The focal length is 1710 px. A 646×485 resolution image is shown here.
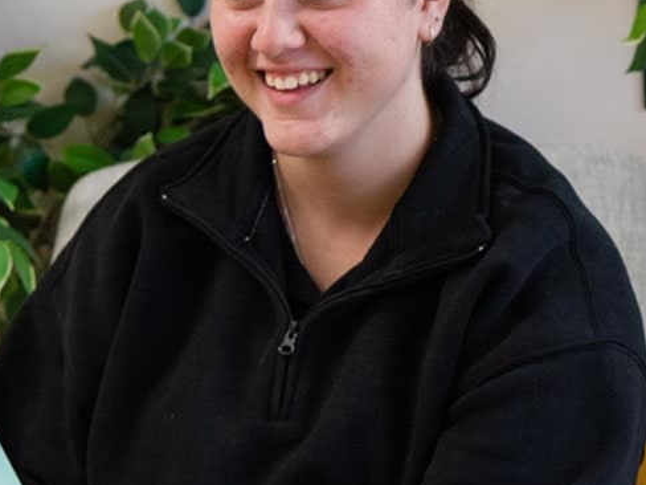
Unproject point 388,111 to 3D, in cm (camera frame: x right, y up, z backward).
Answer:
(6, 12, -152)

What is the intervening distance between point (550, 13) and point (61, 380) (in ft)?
3.10

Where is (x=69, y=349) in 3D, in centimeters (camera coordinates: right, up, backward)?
(-24, -10, -159)

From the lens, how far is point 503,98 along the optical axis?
2291 millimetres

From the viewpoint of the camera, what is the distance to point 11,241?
2.04 meters

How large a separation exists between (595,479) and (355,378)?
8.7 inches

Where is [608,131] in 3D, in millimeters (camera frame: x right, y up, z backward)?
(380, 147, -2287)

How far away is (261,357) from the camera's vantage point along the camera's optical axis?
1514 millimetres

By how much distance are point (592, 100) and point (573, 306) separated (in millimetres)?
893

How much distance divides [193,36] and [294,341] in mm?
816

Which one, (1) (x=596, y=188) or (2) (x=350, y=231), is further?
(1) (x=596, y=188)

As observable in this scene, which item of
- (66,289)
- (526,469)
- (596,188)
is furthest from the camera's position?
(596,188)

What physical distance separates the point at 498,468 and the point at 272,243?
0.31 metres

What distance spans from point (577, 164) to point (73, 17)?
28.4 inches

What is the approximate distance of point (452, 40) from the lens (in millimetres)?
1681

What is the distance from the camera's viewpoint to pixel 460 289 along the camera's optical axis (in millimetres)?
1437

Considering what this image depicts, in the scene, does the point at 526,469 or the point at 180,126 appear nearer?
the point at 526,469

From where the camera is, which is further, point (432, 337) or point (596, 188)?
point (596, 188)

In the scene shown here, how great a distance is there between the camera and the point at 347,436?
4.75 ft

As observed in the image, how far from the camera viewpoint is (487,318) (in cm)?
143

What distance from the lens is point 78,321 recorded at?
62.9 inches

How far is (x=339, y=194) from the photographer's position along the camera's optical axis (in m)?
1.55

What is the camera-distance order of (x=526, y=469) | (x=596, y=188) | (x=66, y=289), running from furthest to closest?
(x=596, y=188)
(x=66, y=289)
(x=526, y=469)
